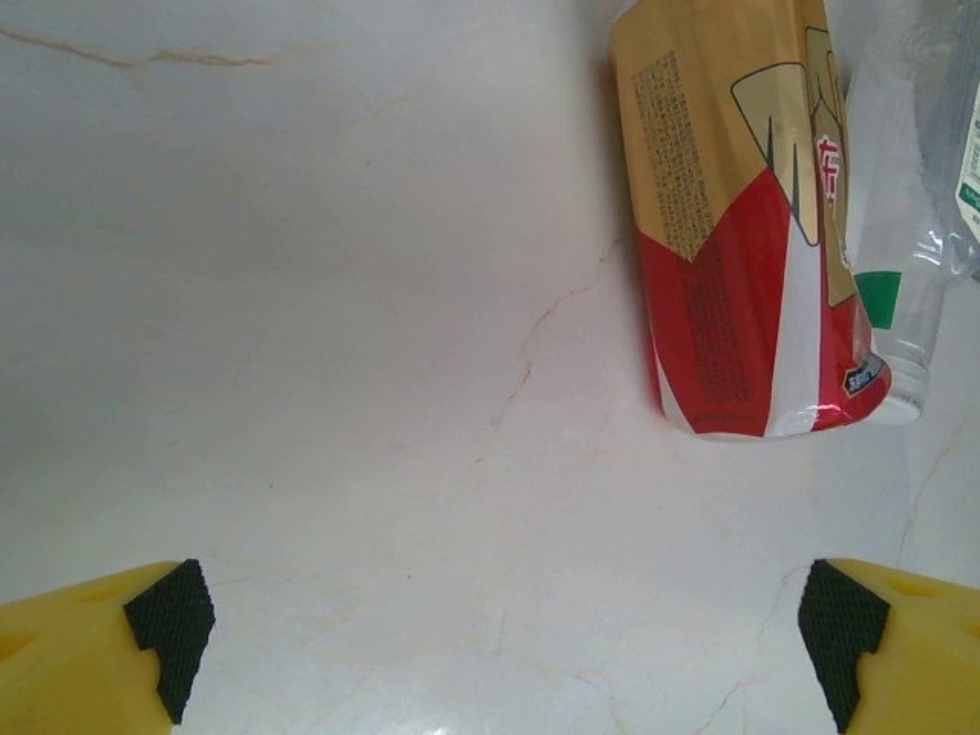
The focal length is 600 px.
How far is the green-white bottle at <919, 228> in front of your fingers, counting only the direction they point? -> about 181mm
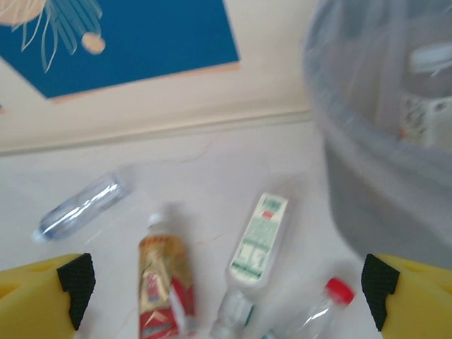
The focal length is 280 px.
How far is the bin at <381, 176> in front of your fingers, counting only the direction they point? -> about 88mm
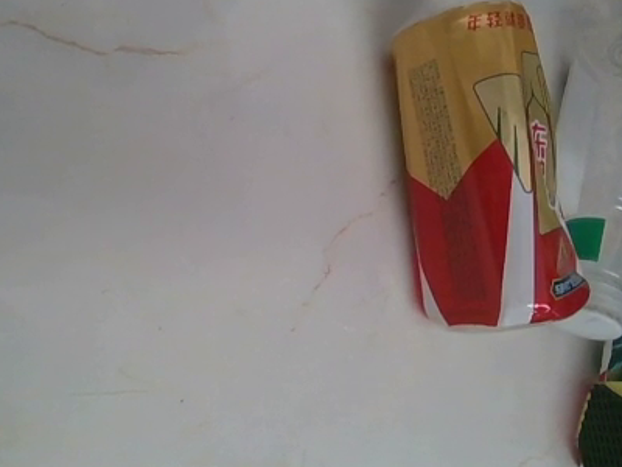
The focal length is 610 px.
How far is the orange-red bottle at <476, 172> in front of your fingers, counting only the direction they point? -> about 164mm
